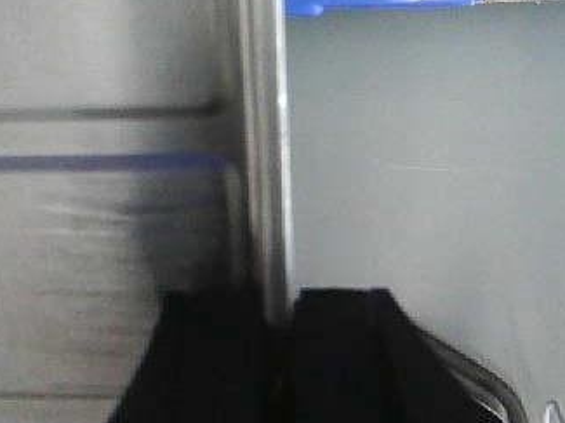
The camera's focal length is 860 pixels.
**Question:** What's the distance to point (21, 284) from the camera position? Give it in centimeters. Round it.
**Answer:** Maybe 13 cm.

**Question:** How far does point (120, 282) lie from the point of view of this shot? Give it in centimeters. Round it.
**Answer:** 13 cm, roughly.

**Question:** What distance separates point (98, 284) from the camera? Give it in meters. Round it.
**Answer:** Depth: 0.13 m.

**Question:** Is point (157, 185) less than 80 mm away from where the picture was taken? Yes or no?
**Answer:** No.

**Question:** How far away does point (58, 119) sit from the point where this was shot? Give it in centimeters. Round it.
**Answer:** The camera is 12 cm from point (58, 119).

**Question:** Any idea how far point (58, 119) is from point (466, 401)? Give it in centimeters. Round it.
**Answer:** ~7 cm

